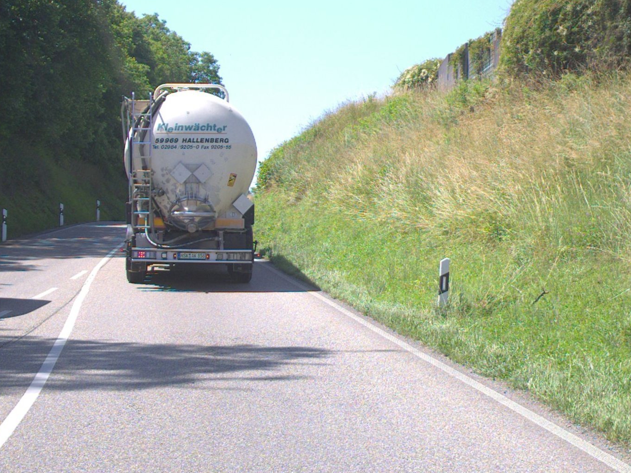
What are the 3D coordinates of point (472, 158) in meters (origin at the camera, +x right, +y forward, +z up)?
(3.22, 32.45, 1.58)

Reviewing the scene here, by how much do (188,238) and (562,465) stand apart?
20.2 metres

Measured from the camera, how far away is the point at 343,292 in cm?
2775

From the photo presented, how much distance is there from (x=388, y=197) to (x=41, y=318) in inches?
753

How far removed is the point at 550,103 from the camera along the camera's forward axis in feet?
128

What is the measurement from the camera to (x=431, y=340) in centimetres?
1869

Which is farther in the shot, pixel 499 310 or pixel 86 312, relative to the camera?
pixel 86 312

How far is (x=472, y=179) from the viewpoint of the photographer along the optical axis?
106 feet

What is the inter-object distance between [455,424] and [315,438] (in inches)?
46.7

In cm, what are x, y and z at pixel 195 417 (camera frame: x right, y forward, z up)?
(-91, 1205, -137)

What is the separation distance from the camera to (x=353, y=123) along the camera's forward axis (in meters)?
56.2

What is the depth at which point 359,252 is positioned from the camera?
3552cm

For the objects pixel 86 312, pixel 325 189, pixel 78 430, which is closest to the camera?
pixel 78 430

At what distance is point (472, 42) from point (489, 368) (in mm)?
47427

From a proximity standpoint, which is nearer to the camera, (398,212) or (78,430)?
(78,430)

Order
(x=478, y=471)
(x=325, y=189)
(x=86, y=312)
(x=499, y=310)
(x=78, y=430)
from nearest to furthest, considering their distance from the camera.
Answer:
(x=478, y=471)
(x=78, y=430)
(x=499, y=310)
(x=86, y=312)
(x=325, y=189)

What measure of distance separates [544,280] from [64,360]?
843 centimetres

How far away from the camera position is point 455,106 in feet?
157

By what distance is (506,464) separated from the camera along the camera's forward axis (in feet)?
32.1

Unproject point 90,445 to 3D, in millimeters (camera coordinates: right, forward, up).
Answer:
(-1526, 10735, -1402)

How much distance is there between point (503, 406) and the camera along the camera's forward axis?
12.6 m

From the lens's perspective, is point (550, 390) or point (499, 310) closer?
point (550, 390)

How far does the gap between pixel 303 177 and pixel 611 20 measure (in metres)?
16.9
